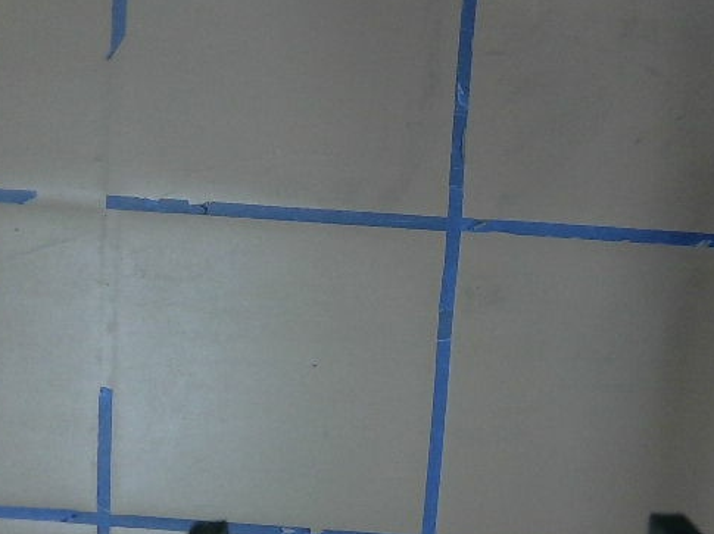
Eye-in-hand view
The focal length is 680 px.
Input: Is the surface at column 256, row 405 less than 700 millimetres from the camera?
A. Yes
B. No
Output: A
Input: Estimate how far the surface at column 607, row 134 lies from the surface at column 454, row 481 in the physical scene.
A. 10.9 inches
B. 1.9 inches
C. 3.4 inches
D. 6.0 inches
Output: A
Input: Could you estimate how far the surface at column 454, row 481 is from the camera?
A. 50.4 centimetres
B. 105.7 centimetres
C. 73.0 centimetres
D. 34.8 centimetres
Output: A
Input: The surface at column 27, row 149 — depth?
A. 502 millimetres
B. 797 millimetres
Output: A
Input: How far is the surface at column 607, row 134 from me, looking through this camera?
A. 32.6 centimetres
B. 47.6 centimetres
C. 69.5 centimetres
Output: B
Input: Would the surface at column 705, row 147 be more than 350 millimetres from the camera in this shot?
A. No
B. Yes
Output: B
